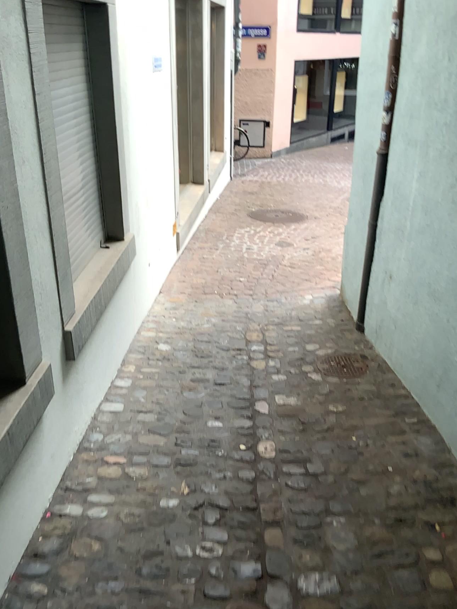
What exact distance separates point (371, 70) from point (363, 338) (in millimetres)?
1564

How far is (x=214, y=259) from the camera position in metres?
4.99

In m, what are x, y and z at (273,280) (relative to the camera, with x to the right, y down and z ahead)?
(0.36, -0.19, 4.56)

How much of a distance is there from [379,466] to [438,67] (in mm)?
1708

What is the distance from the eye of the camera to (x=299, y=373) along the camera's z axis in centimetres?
314

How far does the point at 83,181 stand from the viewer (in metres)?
2.71

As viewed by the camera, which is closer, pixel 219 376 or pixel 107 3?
pixel 107 3

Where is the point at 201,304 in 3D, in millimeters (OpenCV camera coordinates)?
(-197, 0, 4095)

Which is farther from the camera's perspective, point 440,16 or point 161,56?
point 161,56

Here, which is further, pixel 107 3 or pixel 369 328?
pixel 369 328

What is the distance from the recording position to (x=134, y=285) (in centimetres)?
335

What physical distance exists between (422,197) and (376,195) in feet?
2.36

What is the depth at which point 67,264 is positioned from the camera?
89.1 inches

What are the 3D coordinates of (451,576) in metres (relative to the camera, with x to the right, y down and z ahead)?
(0.72, 0.87, 1.83)

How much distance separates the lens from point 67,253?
2.30 m

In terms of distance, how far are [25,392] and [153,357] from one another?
1.46m

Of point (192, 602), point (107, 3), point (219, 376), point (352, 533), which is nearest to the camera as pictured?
point (192, 602)

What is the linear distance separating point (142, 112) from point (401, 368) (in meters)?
1.99

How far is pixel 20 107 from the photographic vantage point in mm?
1692

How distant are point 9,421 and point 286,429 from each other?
1.32 m

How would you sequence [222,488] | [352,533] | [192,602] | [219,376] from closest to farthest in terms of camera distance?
[192,602], [352,533], [222,488], [219,376]

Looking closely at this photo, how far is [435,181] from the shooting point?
8.14 feet

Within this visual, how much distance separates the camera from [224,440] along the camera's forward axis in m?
2.53
